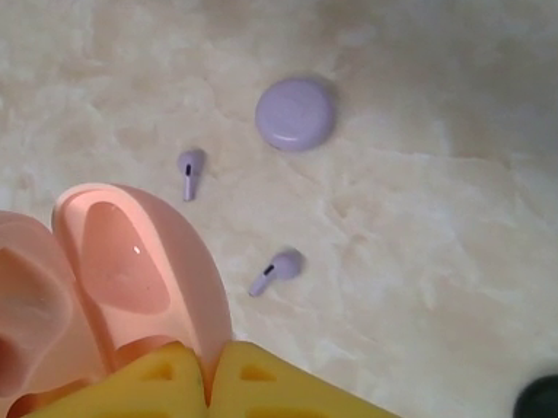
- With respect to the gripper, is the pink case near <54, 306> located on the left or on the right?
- Left for the pink case near <54, 306>.
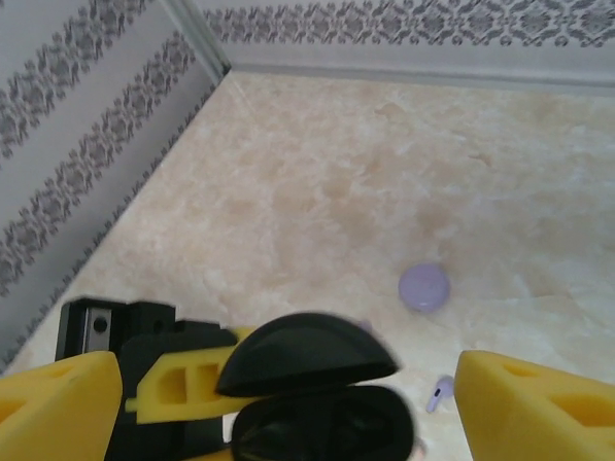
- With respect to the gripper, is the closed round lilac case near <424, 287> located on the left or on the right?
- Right for the closed round lilac case near <424, 287>.
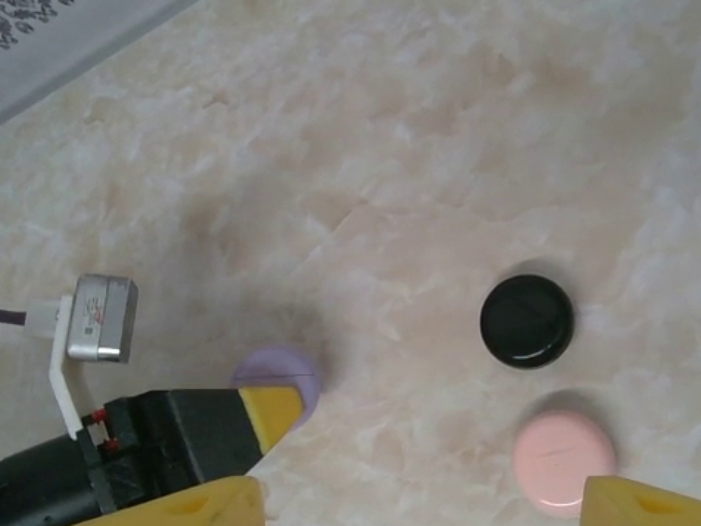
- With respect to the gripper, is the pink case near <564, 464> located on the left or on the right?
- Right for the pink case near <564, 464>.
